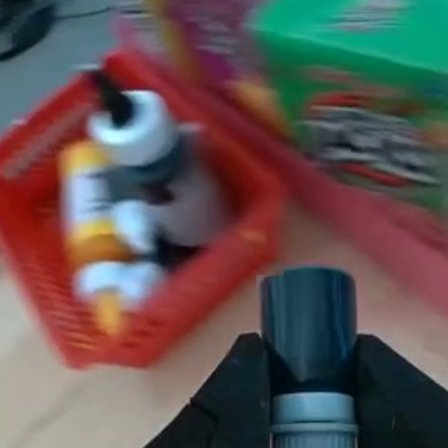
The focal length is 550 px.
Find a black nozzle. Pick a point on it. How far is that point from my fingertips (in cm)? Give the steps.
Where the fingertips would meet: at (311, 356), depth: about 11.0 cm
Black nozzle: at (308, 296), depth: about 9.8 cm
Ahead = object depth - fingertip depth = 9.8 - 11.0 = -1.2 cm
Right of the fingertips: about -0.2 cm
Down from the fingertips: about -1.3 cm
Total distance = sqrt(ahead^2 + right^2 + down^2) = sqrt((-1.2)^2 + (-0.2)^2 + (-1.3)^2) = 1.8 cm
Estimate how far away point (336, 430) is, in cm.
9.0
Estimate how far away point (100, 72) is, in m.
0.195
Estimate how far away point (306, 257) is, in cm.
27.2
